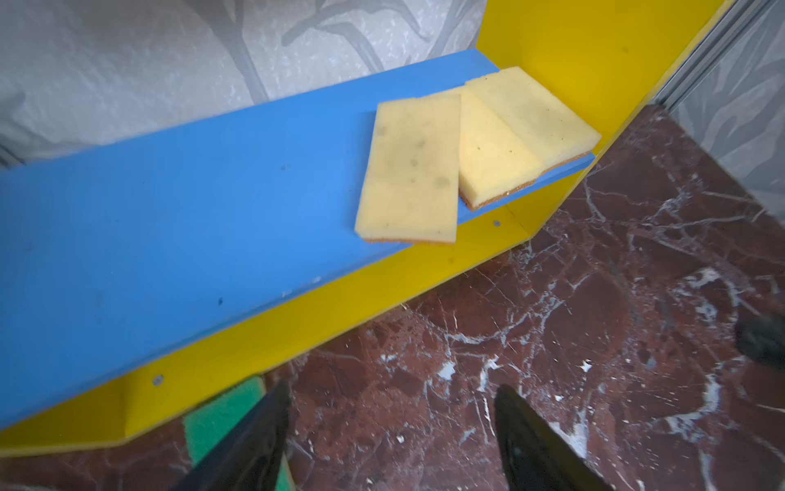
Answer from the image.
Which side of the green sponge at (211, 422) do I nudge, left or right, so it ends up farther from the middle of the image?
right
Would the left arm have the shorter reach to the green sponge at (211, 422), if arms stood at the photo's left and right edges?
yes
